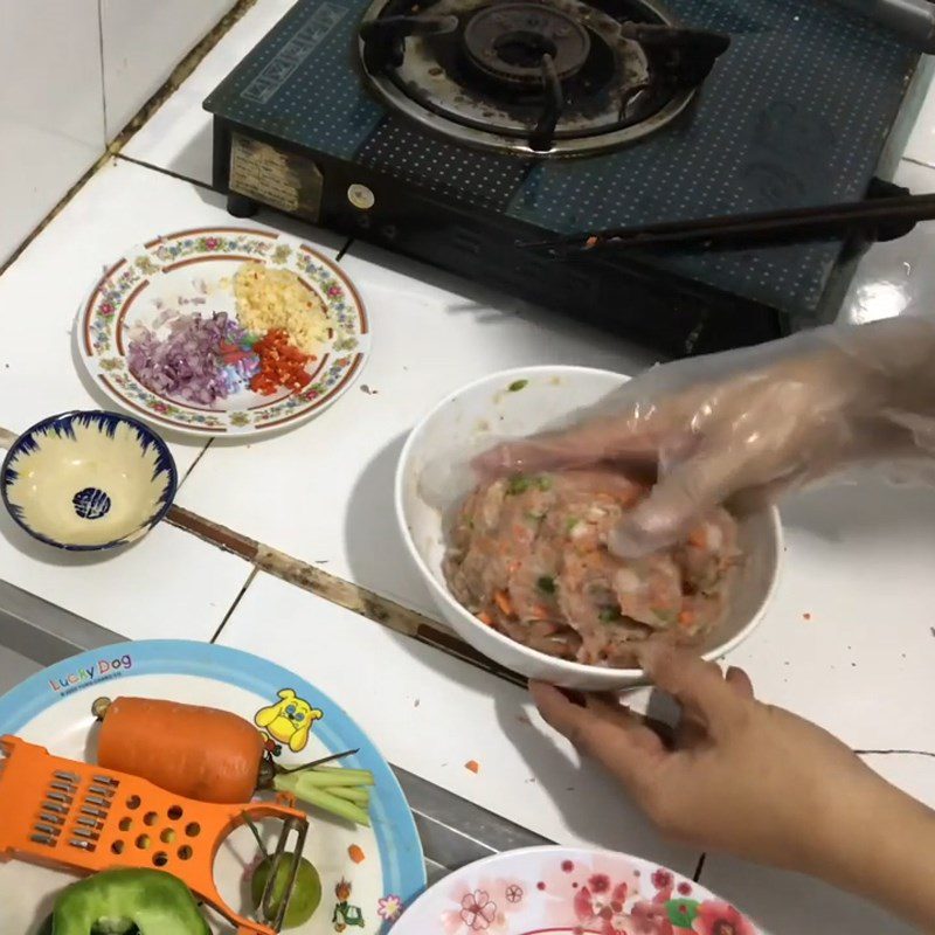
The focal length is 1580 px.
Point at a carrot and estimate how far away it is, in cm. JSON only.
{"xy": [182, 748], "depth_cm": 75.5}
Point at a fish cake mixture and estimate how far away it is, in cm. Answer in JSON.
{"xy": [575, 568], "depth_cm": 78.9}
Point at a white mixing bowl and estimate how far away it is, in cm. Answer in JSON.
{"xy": [521, 418], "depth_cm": 89.4}
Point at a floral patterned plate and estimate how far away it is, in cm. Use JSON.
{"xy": [207, 293], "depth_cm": 96.1}
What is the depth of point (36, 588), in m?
0.83
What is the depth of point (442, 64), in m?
0.98
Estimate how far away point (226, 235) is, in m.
0.97
